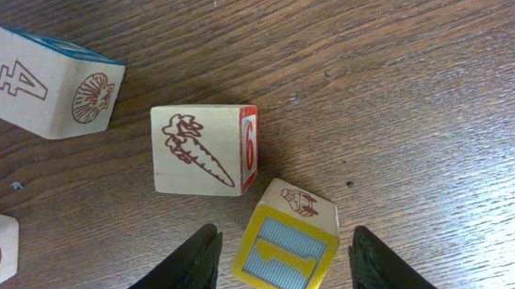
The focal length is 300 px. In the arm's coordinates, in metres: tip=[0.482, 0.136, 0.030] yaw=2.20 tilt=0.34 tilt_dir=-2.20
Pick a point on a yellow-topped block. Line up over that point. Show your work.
Yellow-topped block: at (291, 238)
Going straight down, the gripper lands at: (284, 233)
Offset right in the picture ≈ 0.002 m
Offset up in the picture ≈ -0.002 m
Picture right, in the arm's axes = (cos(yaw), sin(yaw)) = (cos(2.20), sin(2.20)) = (-0.589, 0.808)
Picture up, in the arm's axes = (-sin(yaw), cos(yaw)) = (-0.808, -0.589)
Move = offset right · picture right + offset up · picture up = 0.002 · (-0.589, 0.808) + (-0.002) · (-0.808, -0.589) = (0.000, 0.003) m
Target = tip + move = (0.482, 0.136) + (0.000, 0.003) = (0.482, 0.139) m
Distance to move = √(0.000² + 0.003²) = 0.003 m
Already lined up (within 0.02 m)? 0.003 < 0.02, so yes
